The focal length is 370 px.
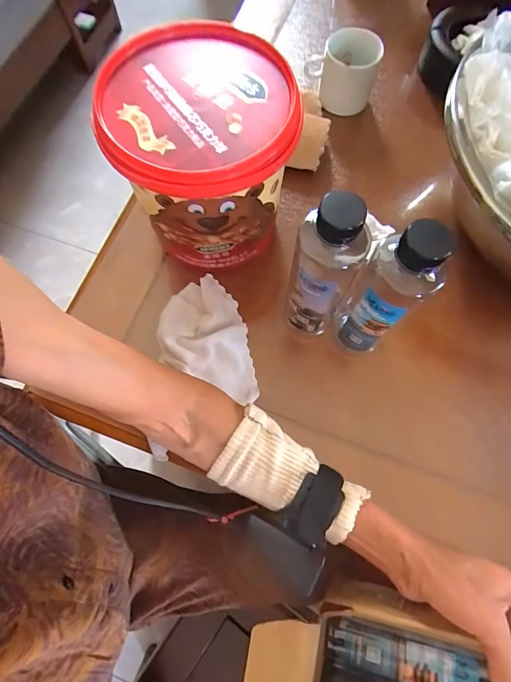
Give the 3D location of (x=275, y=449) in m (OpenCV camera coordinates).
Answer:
(0.016, 0.090, 0.310)

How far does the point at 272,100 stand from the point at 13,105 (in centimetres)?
126.6

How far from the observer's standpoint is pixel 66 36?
106.6 cm

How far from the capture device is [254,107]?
0.978 ft

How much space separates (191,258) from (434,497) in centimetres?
34.5

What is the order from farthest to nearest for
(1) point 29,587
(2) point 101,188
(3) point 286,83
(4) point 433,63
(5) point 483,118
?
(2) point 101,188
(4) point 433,63
(5) point 483,118
(3) point 286,83
(1) point 29,587

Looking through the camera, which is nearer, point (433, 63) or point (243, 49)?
point (243, 49)

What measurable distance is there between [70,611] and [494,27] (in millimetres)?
637

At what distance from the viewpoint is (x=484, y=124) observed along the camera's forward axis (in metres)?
0.343

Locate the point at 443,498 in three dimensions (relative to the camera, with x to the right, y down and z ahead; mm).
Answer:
(181, 151, 359)

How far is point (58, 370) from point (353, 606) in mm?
293

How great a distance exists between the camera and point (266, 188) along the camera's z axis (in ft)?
1.066

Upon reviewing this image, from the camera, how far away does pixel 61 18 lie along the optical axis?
1050 millimetres

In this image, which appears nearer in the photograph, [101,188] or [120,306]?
[120,306]

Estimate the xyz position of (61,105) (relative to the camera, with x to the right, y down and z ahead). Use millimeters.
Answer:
(-578, -700, 1108)

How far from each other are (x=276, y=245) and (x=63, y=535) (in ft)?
1.176

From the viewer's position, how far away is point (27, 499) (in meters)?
0.262

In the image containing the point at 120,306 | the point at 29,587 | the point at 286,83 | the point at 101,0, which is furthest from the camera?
the point at 101,0

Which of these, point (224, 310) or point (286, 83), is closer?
point (286, 83)

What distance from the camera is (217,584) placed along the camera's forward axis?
37.8 centimetres

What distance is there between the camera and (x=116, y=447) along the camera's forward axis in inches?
26.00

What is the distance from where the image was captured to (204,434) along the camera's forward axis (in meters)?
0.315

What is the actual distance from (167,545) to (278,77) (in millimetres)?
449
